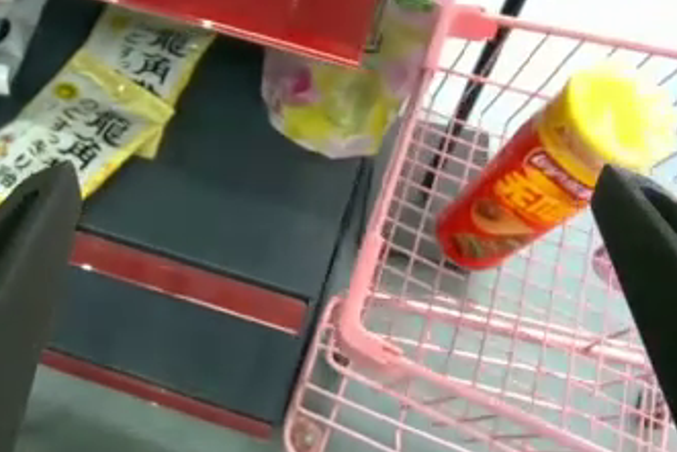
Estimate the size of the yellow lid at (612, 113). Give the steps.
True span ≈ 6.9 cm
Opposite edges: (567, 88), (671, 145)
Span in the image = √((671 − 567)² + (145 − 88)²) = 119 px
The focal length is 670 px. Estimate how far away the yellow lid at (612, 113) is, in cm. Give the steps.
Distance = focal length × true span ÷ span in the image = 670 × 6.9 ÷ 119 = 38.8 cm
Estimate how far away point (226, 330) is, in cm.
101.4
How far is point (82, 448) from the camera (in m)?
1.081
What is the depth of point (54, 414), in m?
1.100
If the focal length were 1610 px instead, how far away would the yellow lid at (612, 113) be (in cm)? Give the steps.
Distance = focal length × true span ÷ span in the image = 1610 × 6.9 ÷ 119 = 93.4 cm
